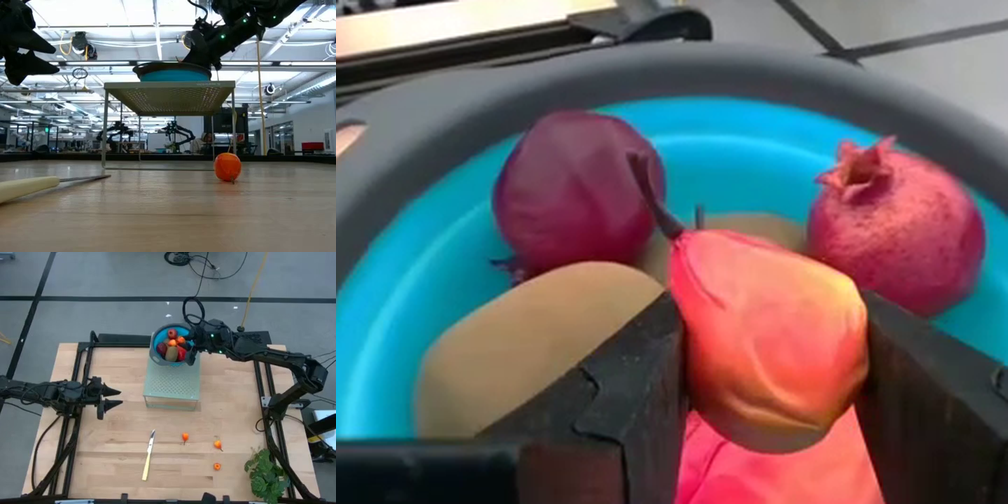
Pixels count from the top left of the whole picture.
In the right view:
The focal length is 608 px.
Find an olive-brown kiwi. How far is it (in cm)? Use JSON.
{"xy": [524, 356], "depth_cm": 12.6}
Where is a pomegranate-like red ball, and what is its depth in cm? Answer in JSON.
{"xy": [894, 224], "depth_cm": 15.0}
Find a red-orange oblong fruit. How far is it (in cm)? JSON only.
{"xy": [767, 330], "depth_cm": 8.7}
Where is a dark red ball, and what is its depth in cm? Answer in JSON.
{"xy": [569, 189], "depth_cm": 15.0}
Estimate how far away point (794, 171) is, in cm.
19.0
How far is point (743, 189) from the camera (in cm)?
19.2
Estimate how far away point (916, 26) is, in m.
2.266
